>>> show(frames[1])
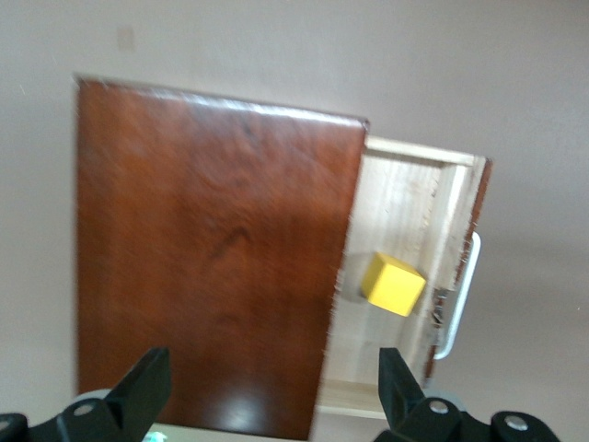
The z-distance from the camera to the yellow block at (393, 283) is 39 cm.
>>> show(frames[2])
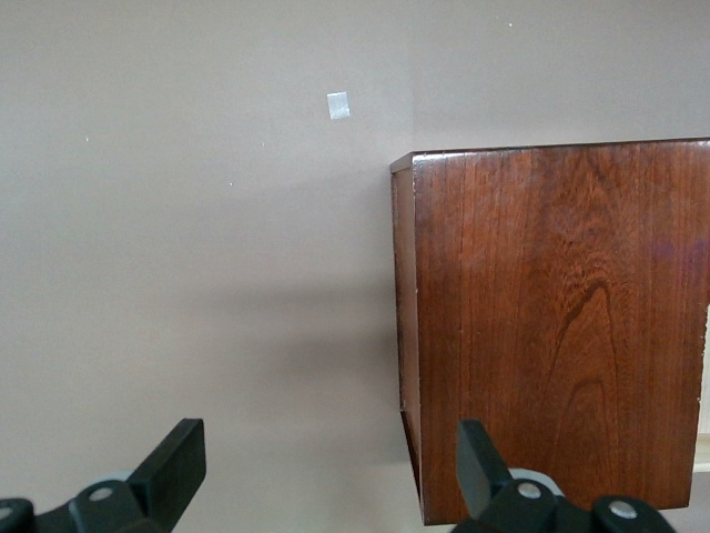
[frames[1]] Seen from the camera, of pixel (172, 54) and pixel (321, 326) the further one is pixel (172, 54).
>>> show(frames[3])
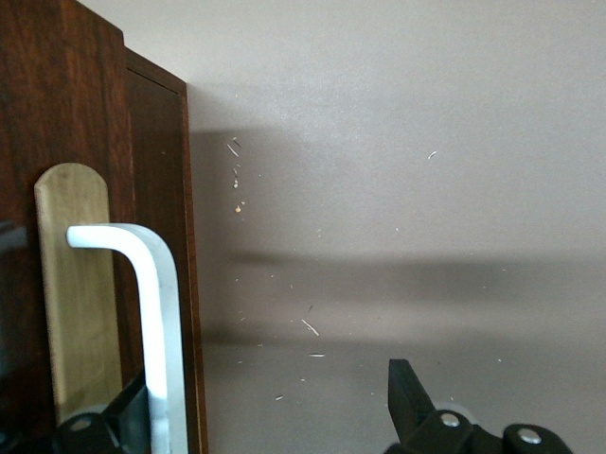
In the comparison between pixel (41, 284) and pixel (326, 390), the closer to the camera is pixel (41, 284).
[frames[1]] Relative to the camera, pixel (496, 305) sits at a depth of 58 cm.
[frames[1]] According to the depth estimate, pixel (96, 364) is 36 cm from the camera.
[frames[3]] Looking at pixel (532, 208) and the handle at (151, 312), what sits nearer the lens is the handle at (151, 312).
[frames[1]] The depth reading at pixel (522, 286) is 57 cm.
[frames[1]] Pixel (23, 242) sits 55 cm from the camera.
